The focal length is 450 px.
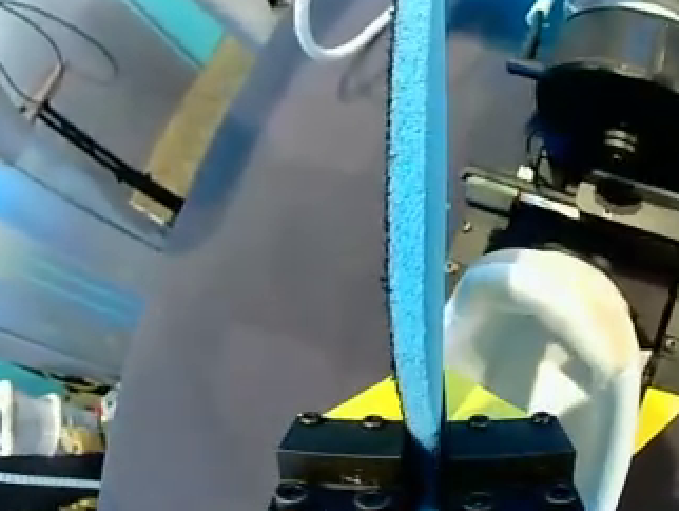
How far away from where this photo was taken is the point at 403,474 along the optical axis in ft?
0.261

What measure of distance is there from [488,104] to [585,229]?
0.133 meters

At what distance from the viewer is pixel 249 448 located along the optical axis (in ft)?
0.908

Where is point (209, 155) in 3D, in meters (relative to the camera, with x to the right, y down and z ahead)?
(-0.131, -0.095, 0.421)

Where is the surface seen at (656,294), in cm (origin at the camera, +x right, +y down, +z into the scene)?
(15.1, 2.3, 17.5)

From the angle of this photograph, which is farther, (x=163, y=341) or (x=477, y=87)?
(x=163, y=341)

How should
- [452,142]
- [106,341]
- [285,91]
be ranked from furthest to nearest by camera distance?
[106,341] > [285,91] > [452,142]

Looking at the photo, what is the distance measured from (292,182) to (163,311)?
0.166 meters

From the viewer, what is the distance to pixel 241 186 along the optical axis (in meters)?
0.374

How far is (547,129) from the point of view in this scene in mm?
146

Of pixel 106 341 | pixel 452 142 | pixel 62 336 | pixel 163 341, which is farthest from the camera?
pixel 106 341

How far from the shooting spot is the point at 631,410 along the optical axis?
95 mm

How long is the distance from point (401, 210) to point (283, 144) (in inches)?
12.15

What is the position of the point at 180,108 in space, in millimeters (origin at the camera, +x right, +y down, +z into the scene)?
(-894, -759, 2223)

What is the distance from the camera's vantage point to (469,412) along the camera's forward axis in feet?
0.308

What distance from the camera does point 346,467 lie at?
79 millimetres

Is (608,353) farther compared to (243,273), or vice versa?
(243,273)

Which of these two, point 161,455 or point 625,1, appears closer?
point 625,1

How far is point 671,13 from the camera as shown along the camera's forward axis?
13.1 cm

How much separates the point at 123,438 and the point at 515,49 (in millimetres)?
465

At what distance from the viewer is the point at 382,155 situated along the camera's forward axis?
11.84 inches

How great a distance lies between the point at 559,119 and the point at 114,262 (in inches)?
27.05

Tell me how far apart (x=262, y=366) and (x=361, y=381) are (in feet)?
0.255
